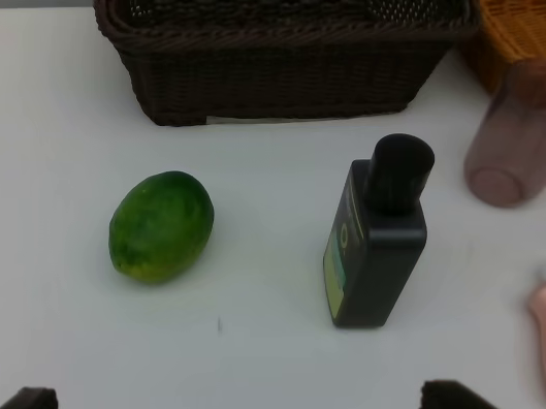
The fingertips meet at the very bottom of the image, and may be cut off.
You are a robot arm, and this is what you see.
Looking at the wrist feed, should the fingers be moved up or down to point at the dark brown basket @ <242, 59>? up
How far must I push the gripper forward so the fingertips line up with the mauve cup @ <506, 160>? about 35.2 cm
From the fingertips, how far forward (along the gripper axis) is the dark brown basket @ <242, 59>? about 37.9 cm
How far does the green fruit @ <161, 224> sit to either side of the jaws? left by 3.9 cm
Compared with the jaws, is the dark brown basket @ <242, 59> on the left or the right? right
Side of the mauve cup @ <506, 160> with respect to the end effector: left or right? right
How far forward along the gripper's pointing direction does the green fruit @ <161, 224> sit relative to the gripper's fingertips? about 26.5 cm
